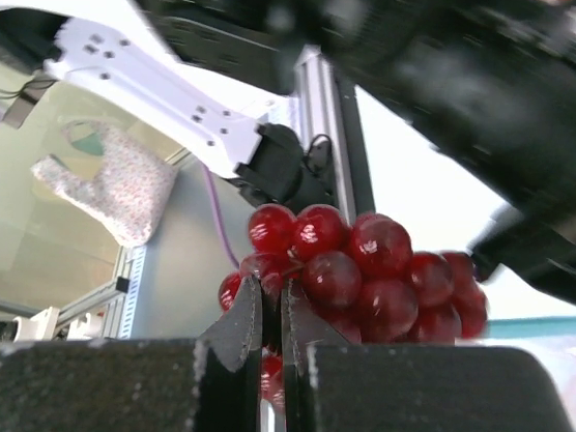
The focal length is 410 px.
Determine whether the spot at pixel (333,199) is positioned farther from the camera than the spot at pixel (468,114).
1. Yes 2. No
1.
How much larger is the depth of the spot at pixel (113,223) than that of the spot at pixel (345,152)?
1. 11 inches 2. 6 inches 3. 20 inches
2.
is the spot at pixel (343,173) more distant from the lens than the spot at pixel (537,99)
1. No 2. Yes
2.
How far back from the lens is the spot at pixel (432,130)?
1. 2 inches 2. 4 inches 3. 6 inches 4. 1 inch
3.
